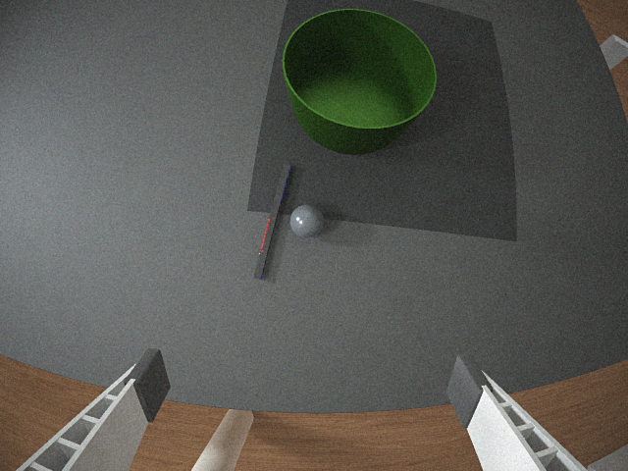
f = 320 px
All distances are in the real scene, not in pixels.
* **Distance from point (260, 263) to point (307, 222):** 8 cm
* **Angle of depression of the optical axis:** 83°
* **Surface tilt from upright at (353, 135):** 3°
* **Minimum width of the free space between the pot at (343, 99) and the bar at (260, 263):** 5 cm
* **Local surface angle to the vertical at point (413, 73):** 6°
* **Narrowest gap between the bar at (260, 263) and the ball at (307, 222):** 2 cm
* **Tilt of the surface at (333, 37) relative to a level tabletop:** 84°
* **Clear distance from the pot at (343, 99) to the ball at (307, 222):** 8 cm
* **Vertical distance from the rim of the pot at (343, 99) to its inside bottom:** 10 cm
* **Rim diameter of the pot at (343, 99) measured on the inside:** 17 cm
